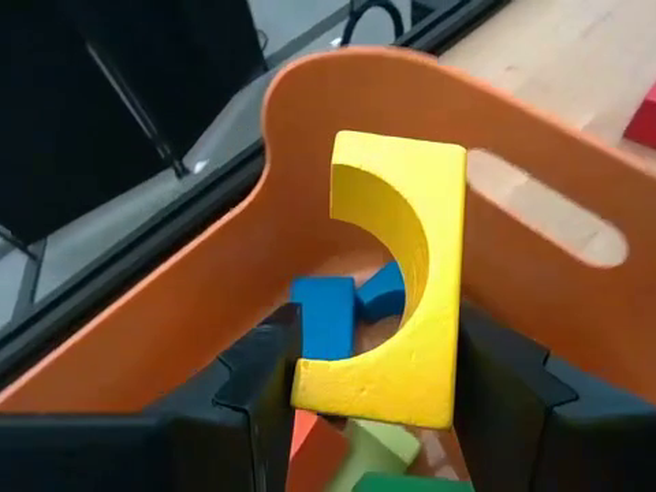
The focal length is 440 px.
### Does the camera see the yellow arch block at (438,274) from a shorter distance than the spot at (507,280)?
yes

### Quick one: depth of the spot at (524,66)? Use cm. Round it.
Roughly 30 cm from the viewpoint.

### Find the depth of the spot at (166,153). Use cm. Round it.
136 cm.

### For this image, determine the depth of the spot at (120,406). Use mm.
Estimated at 193 mm.

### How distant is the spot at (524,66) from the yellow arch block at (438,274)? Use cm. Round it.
Close to 28 cm.

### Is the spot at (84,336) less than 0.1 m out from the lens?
no

